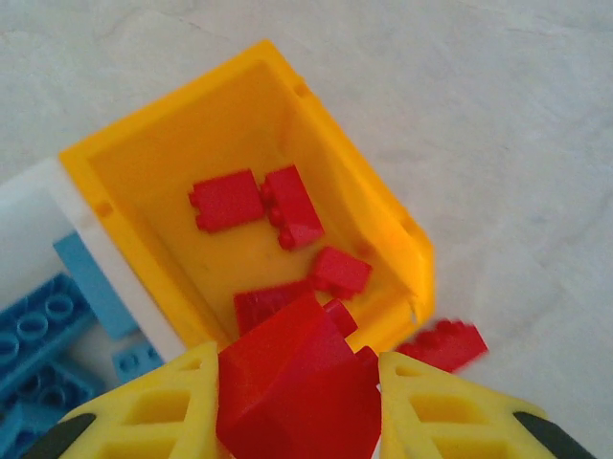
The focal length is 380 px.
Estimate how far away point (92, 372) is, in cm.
21.4
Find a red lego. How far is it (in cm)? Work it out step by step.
Location: (450, 346)
Opposite edges: (431, 330), (456, 370)
Span in the image = √((456 − 431)² + (370 − 330)²) = 47 px
Real span ≈ 2.8 cm
Distance = focal length × real span / span in the image = 380 × 2.8 / 47 = 22.6 cm
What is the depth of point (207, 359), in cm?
8.3
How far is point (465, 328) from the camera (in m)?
0.229
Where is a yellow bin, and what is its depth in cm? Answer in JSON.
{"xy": [250, 114], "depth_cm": 23.4}
